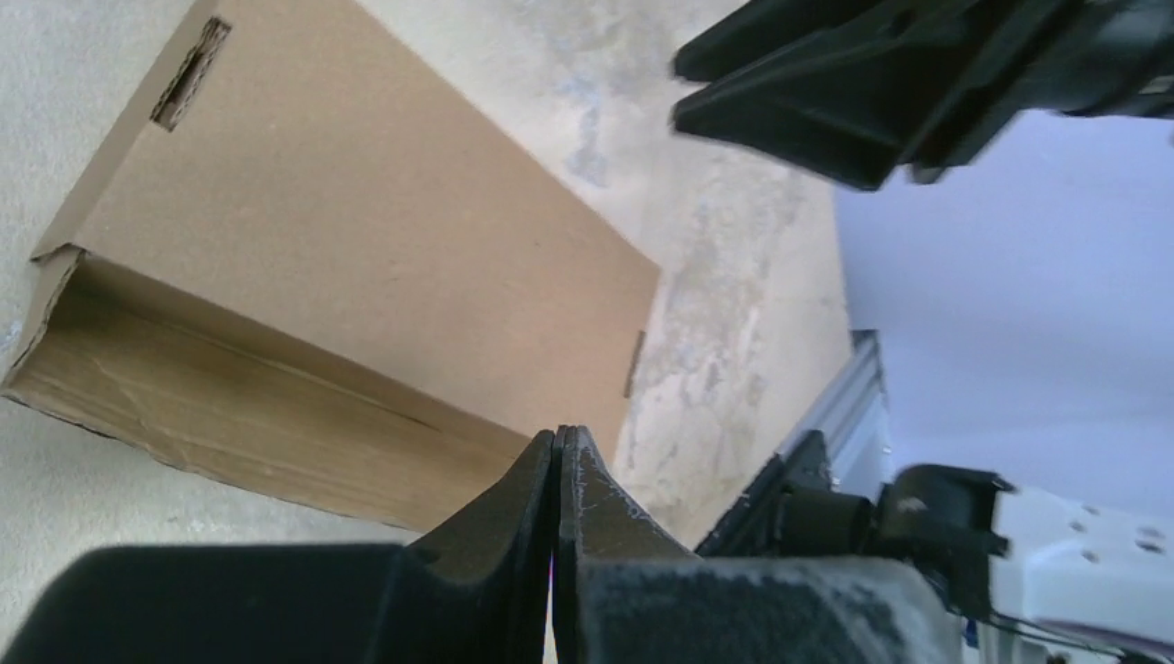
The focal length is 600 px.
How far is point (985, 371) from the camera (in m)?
0.60
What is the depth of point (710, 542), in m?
0.39
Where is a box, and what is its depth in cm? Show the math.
Position in the image: (344, 303)
Endpoints: (265, 493), (438, 78)
Size in pixels = √((438 − 265)² + (493 − 78)²) = 450 px
True size ≈ 12.8 cm
Distance from the camera = focal length × true size ÷ size in pixels = 600 × 12.8 ÷ 450 = 17.1 cm
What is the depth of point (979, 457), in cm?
63.4
